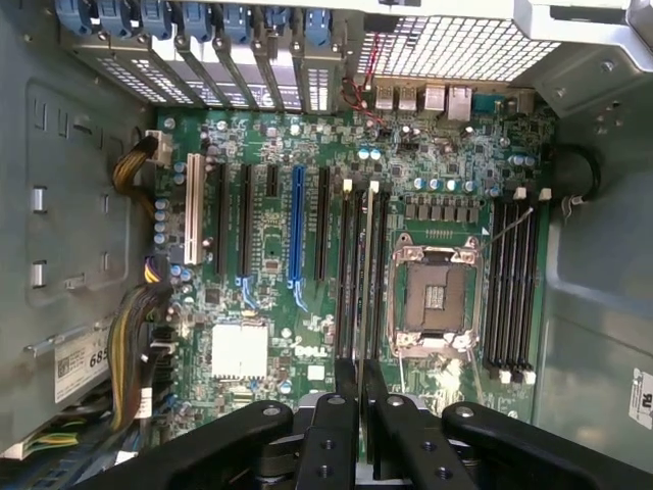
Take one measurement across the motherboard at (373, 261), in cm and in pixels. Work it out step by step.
Physical span ≈ 30.6 cm
Edge pixels: (169, 270), (544, 255)
Apparent span = √((544 - 169)² + (270 - 255)²) = 375 px
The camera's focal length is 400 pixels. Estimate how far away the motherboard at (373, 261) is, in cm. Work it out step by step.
Distance from the camera = focal length · physical span / apparent span = 400 · 30.6 / 375 = 32.6 cm
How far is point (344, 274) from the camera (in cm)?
32.6
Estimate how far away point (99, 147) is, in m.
0.253
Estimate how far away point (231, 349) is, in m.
0.328
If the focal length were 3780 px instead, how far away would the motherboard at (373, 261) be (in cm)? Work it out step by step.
Distance from the camera = focal length · physical span / apparent span = 3780 · 30.6 / 375 = 308.4 cm
